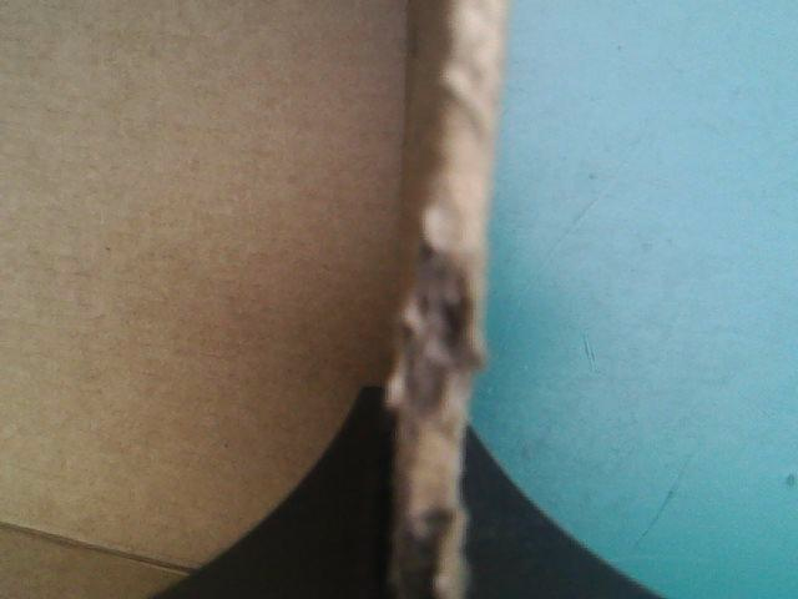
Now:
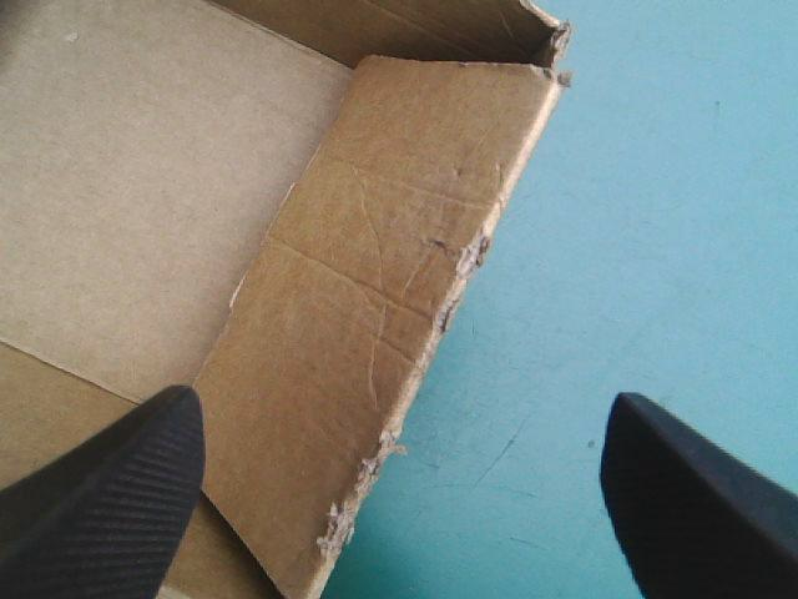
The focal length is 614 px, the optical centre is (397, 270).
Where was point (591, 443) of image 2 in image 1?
[791, 479]
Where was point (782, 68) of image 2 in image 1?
out of view
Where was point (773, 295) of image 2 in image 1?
out of view
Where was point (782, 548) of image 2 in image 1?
on the gripper
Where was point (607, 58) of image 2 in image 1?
out of view
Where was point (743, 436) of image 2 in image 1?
out of view
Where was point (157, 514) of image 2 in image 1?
on the gripper
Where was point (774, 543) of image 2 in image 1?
on the gripper
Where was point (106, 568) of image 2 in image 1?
on the gripper
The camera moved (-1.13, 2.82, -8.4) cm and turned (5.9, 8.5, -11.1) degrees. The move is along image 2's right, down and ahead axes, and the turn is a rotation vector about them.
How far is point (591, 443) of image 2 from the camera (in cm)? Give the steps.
In image 1: (791, 479)
Lens distortion: small
Without the rotation = (791, 479) rotated by (-5.9, -8.5, 11.1) degrees = (637, 596)
Parallax in y = 596 - 443 = 153 px
Pixels from centre = 596 - 270 = 326 px
Depth = (focal length · move down - pixels from centre · move ahead) / parallax = (614 · 2.82 - 326 · (-8.4)) / 153 = (1731.48 - (-2738.4)) / 153 = 4469.88 / 153 = 29.2 cm
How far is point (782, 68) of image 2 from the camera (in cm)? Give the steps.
In image 1: out of view, so can't triangulate
Depth ≈ 30.5 cm
